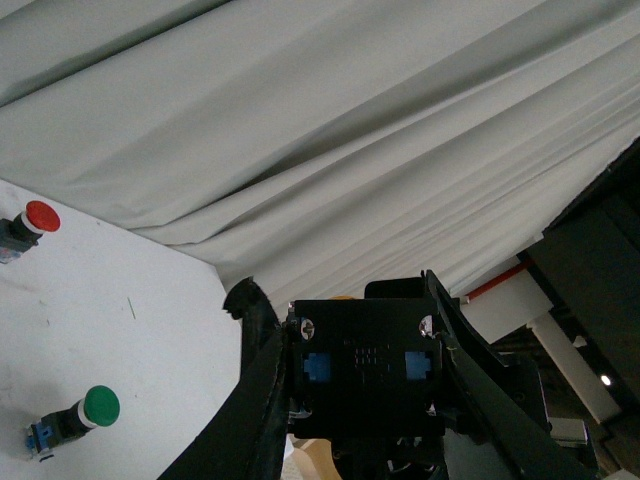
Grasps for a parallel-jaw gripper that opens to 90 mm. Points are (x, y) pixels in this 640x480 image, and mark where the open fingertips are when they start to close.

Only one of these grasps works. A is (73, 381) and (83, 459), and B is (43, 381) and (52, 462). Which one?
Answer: A

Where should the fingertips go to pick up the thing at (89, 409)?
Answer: [[65, 390], [92, 448]]

